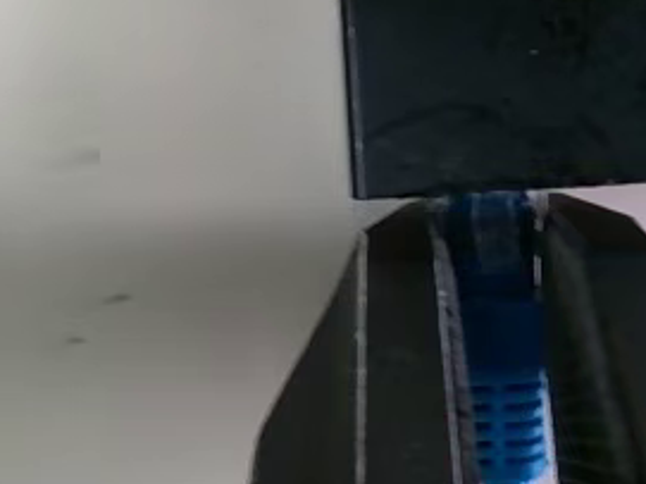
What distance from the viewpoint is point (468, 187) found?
8.0cm

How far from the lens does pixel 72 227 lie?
10.3 cm

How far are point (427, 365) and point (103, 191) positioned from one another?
0.155ft

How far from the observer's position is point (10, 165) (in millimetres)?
103

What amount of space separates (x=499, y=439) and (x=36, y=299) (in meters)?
0.051

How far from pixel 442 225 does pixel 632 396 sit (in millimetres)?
30

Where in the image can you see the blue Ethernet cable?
(508, 406)

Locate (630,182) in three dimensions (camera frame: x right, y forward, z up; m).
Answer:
(0.026, 0.079, 0.005)

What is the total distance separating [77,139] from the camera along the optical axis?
0.334ft

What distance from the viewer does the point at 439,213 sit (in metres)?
0.092

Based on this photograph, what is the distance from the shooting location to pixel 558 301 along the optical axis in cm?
8.1

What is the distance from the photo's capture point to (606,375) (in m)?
0.069

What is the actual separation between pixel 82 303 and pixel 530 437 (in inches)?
1.94

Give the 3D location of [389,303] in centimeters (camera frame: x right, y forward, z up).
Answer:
(0.6, 7.9, -0.5)

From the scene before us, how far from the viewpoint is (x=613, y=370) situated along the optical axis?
6.9 centimetres
